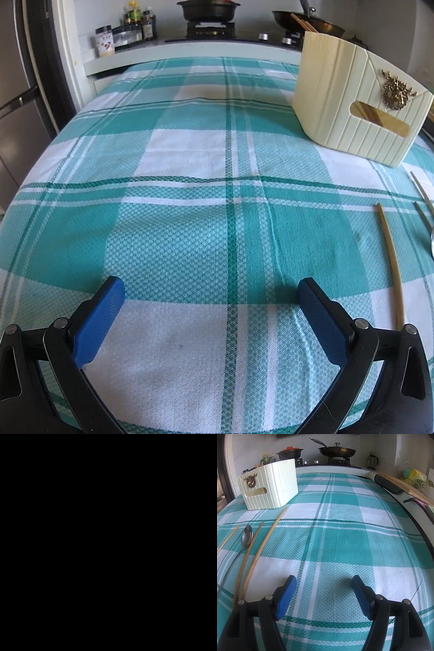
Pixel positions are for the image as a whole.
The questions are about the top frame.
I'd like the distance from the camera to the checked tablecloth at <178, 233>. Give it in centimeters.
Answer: Around 13.1 centimeters.
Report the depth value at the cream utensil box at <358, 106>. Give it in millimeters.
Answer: Roughly 159 millimeters.
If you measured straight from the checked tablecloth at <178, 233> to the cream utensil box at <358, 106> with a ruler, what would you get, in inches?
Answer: Close to 8.7 inches.
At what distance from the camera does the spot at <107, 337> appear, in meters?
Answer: 0.089 meters or so.
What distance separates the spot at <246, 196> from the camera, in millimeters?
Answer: I'd say 152 millimeters.
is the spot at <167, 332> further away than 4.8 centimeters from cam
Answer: yes
